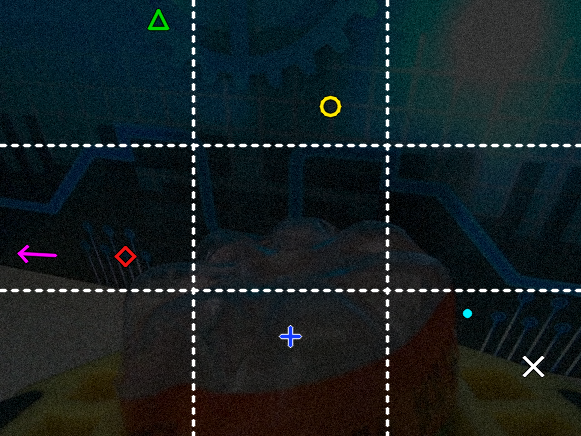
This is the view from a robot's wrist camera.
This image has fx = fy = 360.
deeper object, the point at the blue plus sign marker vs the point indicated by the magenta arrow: the point indicated by the magenta arrow
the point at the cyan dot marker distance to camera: 0.456 meters
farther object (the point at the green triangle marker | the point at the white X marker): the point at the white X marker
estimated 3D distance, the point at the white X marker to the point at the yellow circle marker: 0.444 meters
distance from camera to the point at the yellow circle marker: 0.355 meters
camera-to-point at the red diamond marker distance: 0.555 meters
